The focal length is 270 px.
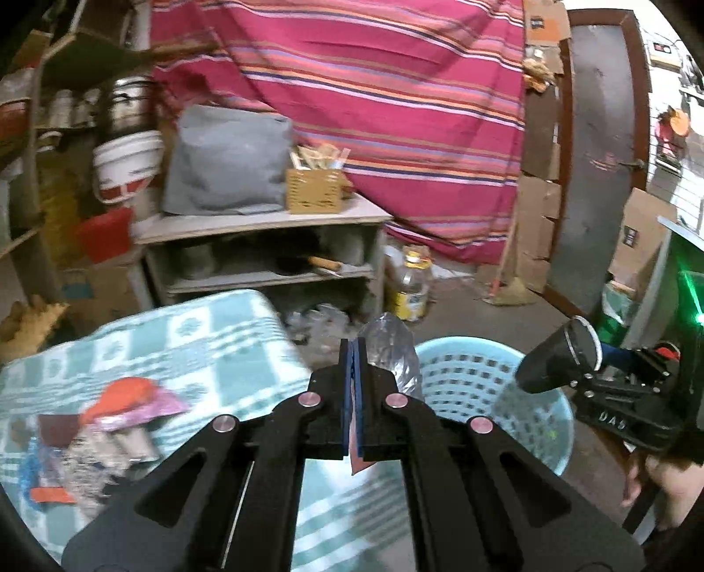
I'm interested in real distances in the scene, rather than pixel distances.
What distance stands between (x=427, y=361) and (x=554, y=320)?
134.7cm

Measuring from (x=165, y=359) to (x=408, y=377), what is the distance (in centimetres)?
36.9

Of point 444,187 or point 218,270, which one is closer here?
point 218,270

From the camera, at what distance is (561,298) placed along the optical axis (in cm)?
126.6

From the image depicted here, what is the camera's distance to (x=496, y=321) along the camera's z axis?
1.228 metres

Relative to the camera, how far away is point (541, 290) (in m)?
1.399

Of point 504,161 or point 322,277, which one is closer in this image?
point 322,277

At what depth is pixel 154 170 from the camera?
0.732 metres

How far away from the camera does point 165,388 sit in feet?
0.909

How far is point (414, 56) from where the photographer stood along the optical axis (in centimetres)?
85.0

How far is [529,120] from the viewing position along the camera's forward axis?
1.163 m

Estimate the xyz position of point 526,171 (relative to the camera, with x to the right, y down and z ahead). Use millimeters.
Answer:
(1056, -658, 1306)

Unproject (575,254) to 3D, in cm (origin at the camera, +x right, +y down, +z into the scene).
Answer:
(127.0, -14.9, 114.9)

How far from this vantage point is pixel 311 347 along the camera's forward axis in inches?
40.79

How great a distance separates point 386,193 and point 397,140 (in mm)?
239

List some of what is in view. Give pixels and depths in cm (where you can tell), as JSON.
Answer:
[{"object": "can", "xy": [556, 363], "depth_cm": 17.2}, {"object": "crinkly wrapper", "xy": [391, 355]}, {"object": "striped red cloth", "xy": [374, 110], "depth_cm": 93.7}, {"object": "green-white checked cloth", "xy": [184, 352], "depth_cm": 34.1}]

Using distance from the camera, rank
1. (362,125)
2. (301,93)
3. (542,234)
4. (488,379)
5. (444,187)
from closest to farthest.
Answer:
(488,379), (301,93), (362,125), (444,187), (542,234)

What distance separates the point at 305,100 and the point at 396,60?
1.429 ft
